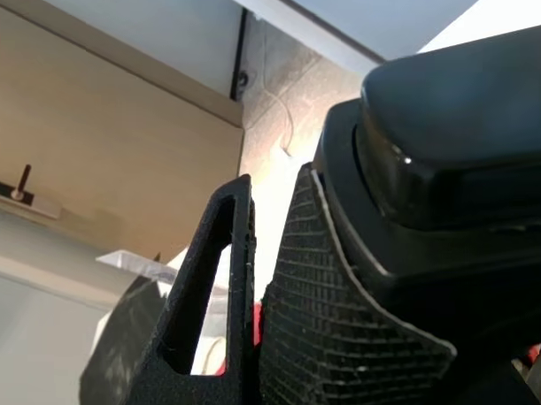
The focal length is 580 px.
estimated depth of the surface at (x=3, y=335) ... 193.0 centimeters.
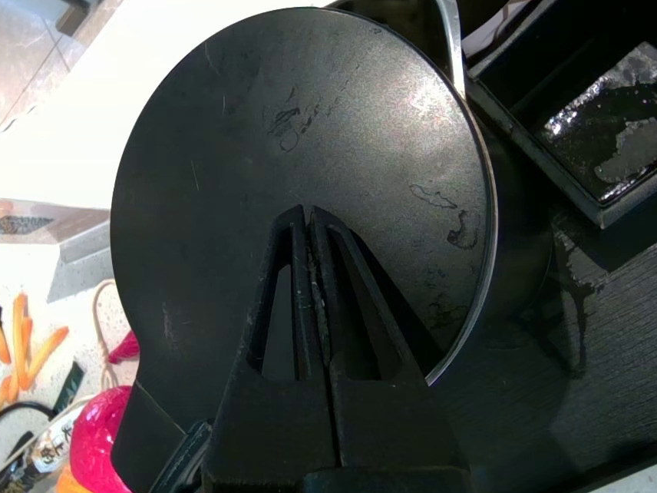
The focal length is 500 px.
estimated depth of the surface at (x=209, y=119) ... 15.7 centimeters.
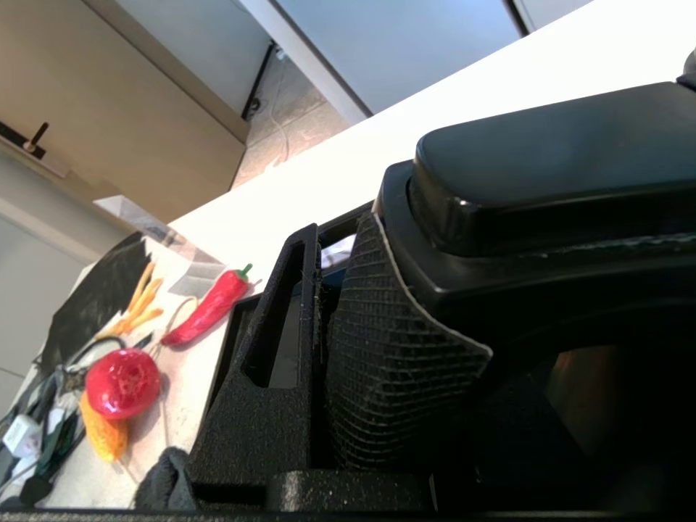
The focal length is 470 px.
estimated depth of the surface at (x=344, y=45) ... 177.5 centimeters.
